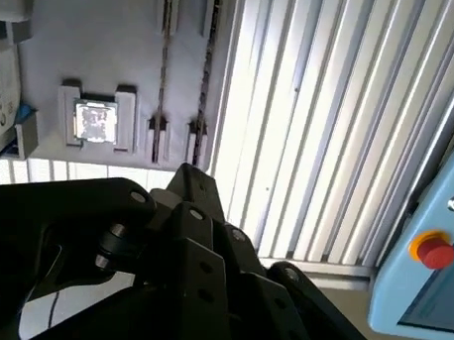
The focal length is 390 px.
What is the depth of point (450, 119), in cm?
35.1
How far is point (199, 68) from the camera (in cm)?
32.5
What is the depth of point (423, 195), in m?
0.36
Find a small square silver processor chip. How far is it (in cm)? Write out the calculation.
Location: (94, 116)
Opposite edges: (75, 120), (116, 122)
Size in the image = √((116 - 75)² + (122 - 120)²) = 41 px
Physical size ≈ 3.6 cm
Depth = focal length × physical size / size in the image = 390 × 3.6 / 41 = 34.2 cm
